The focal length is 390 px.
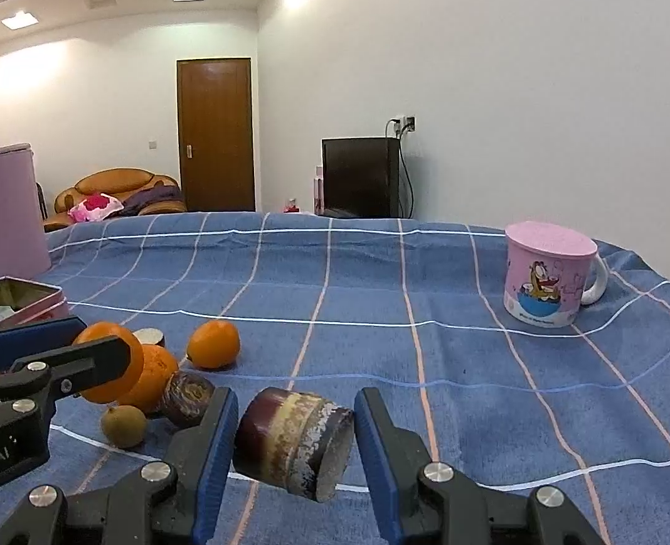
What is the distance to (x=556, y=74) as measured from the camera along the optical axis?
2.998 ft

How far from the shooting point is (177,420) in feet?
0.62

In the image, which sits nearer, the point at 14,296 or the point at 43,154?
the point at 14,296

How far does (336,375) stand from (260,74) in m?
4.50

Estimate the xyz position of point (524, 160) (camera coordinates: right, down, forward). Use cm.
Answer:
(62.5, -36.9, 111.5)

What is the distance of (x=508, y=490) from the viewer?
158 mm

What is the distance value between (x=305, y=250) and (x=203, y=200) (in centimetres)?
413.5

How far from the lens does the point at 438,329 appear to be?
0.32 meters

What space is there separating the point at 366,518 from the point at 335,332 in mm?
186

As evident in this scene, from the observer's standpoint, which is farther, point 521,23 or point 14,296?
point 521,23

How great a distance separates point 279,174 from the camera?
3.69 m

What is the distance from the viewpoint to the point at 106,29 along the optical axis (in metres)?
3.19

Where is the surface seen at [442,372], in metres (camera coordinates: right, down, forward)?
(0.077, 0.069, 0.258)

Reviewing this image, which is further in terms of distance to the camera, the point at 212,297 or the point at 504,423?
the point at 212,297

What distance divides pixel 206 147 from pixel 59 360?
4.47m

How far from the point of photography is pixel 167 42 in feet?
11.66

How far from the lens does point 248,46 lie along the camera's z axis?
3960 millimetres

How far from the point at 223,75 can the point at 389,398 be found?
460.6 centimetres

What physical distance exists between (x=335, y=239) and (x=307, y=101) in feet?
8.74

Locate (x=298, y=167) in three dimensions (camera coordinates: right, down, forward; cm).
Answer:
(-29.1, -88.8, 316.1)

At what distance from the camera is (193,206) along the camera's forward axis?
165.51 inches

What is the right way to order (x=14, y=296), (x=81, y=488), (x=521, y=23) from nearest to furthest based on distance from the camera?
(x=81, y=488) < (x=14, y=296) < (x=521, y=23)

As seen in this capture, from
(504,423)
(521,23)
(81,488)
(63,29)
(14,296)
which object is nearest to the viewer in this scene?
(81,488)
